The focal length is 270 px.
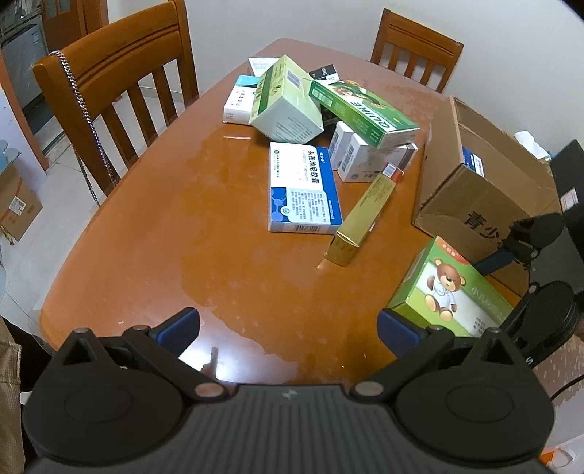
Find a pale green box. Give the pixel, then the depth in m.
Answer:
(287, 106), 0.271 m

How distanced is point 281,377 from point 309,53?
0.68 m

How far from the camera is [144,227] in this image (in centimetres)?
24.8

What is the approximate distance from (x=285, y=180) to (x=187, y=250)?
0.406 ft

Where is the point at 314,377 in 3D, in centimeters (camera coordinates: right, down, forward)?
(2.1, 11.1, 20.7)

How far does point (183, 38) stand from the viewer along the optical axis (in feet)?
1.51

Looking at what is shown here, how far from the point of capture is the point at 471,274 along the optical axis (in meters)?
0.21

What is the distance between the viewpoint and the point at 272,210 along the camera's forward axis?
26.1cm

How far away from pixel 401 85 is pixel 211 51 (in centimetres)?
121.2

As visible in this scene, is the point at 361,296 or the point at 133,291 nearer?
the point at 133,291

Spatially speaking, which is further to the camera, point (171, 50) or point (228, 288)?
point (171, 50)

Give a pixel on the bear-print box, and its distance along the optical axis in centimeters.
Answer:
(453,291), 20.2 centimeters

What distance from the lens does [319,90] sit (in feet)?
0.97

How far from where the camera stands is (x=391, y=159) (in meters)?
0.30

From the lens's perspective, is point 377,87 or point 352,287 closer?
point 352,287

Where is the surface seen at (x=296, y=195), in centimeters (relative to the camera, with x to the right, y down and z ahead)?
(0.8, -5.1, 27.4)

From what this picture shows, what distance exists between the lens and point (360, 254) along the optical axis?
10.79 inches

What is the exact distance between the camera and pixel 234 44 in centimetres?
115.3

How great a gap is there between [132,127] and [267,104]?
5.209ft

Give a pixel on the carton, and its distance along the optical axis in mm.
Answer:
(478,190), 227 mm
